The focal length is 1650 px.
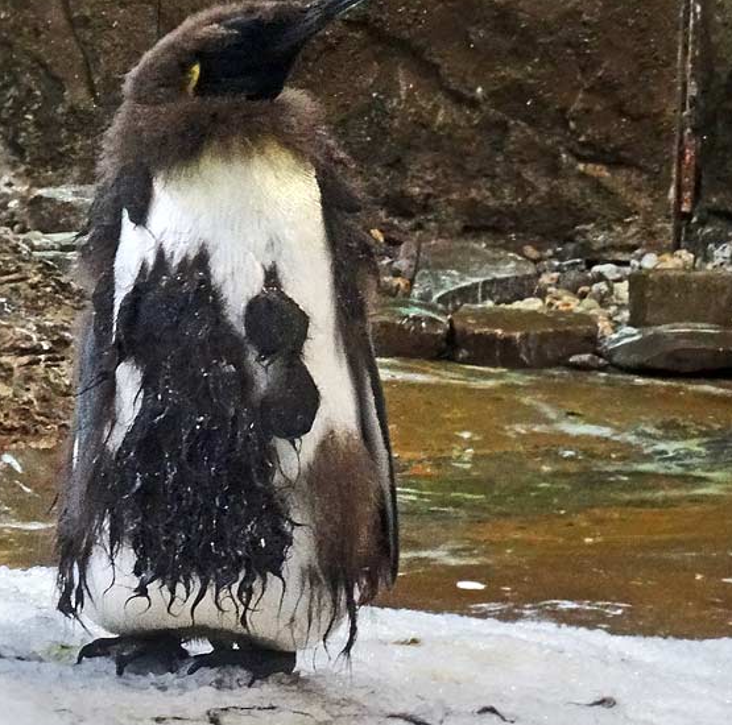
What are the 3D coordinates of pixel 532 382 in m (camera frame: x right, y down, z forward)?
(0.54, 0.07, 5.34)

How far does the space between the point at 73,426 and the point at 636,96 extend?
540 centimetres

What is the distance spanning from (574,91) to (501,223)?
645 millimetres

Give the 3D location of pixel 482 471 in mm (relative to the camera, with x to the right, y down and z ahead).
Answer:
(284, 266, 4046)

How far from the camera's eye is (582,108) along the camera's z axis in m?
7.09

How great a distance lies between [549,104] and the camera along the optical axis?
23.3ft

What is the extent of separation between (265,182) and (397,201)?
17.7 ft

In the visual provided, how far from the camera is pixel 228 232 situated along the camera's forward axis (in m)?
1.82

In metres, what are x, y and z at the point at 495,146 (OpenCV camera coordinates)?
(0.56, -0.94, 7.16)

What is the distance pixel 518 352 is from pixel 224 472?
12.8ft

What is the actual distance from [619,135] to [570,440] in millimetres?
2956

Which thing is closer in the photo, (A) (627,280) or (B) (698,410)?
(B) (698,410)

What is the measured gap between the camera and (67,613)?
1989 millimetres

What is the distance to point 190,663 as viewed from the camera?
1891 millimetres

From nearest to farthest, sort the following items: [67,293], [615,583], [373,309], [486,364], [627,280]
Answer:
1. [373,309]
2. [615,583]
3. [67,293]
4. [486,364]
5. [627,280]

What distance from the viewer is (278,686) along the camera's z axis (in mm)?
1888

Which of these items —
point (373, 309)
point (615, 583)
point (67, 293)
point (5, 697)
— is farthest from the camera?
point (67, 293)

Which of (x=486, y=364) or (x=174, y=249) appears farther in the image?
(x=486, y=364)

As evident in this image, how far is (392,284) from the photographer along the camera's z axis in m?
6.71

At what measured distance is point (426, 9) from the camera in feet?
23.1

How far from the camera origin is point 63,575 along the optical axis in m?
1.98

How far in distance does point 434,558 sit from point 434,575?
0.14 m

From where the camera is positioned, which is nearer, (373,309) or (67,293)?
(373,309)
